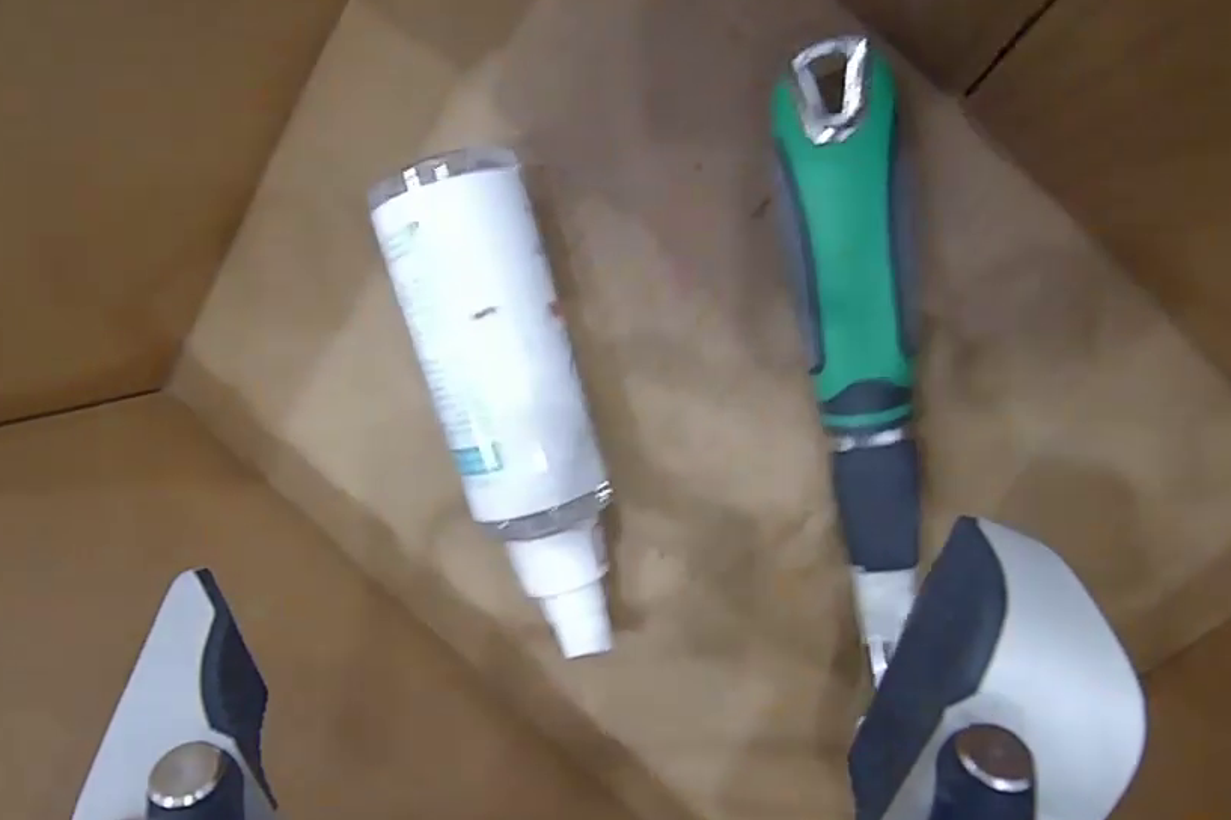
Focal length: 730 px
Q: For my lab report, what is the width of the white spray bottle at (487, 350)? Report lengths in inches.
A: 1.5 in
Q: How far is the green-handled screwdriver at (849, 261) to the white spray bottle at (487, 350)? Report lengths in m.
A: 0.088 m
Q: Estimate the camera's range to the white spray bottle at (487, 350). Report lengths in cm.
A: 17.9 cm
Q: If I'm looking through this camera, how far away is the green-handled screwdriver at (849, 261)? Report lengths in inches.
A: 6.4 in
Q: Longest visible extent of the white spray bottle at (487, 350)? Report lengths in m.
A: 0.139 m
